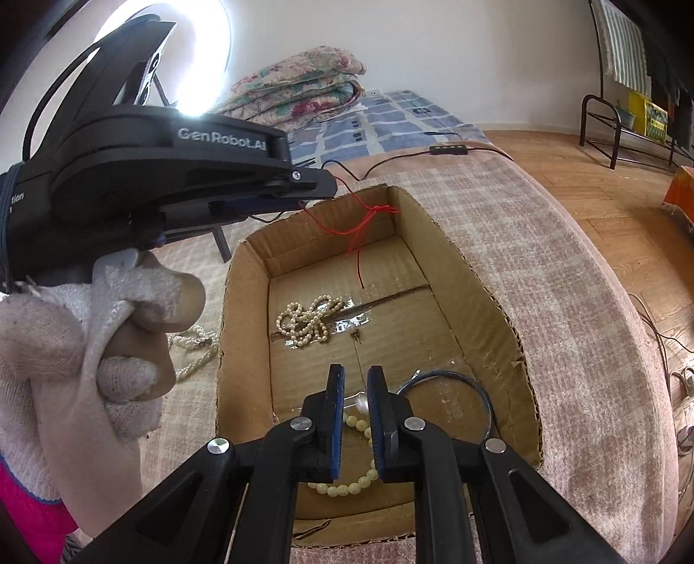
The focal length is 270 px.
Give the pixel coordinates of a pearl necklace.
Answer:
(308,321)

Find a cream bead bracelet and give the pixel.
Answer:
(361, 481)

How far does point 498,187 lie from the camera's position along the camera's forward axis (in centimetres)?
30.0

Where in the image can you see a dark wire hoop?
(477, 385)

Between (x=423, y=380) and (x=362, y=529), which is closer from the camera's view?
(x=362, y=529)

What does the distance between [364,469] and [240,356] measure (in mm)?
121

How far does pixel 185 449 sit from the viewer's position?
192mm

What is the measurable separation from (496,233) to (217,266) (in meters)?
0.374

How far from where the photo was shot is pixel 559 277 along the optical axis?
7.55 inches

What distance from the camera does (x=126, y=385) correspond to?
0.215 ft

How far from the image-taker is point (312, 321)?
227mm

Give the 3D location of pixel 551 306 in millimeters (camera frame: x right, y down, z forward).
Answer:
(175, 4, 182)

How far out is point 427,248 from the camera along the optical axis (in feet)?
0.695

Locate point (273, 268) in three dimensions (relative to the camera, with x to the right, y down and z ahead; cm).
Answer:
(-8.3, -3.7, 28.5)

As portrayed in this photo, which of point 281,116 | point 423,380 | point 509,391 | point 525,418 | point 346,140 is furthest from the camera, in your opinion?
point 281,116

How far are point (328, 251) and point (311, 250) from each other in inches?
0.73

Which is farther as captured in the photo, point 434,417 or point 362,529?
point 434,417

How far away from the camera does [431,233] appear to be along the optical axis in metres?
0.196

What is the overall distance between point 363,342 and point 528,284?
159 millimetres

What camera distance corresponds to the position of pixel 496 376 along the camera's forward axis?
0.468 ft
